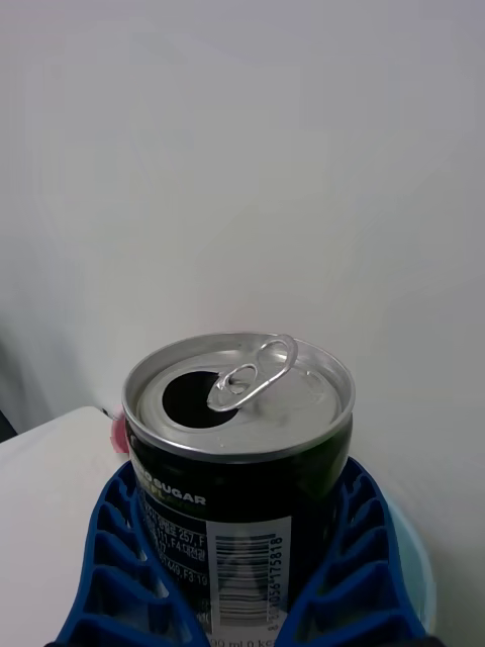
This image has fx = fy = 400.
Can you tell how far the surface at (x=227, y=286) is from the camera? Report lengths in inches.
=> 16.7 inches
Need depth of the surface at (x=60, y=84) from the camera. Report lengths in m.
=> 0.539 meters
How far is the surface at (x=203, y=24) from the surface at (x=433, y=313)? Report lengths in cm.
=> 30.0 centimeters
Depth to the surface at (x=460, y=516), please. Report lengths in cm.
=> 30.7 centimeters
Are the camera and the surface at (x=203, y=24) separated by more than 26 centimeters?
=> Yes
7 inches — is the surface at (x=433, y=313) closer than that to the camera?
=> No
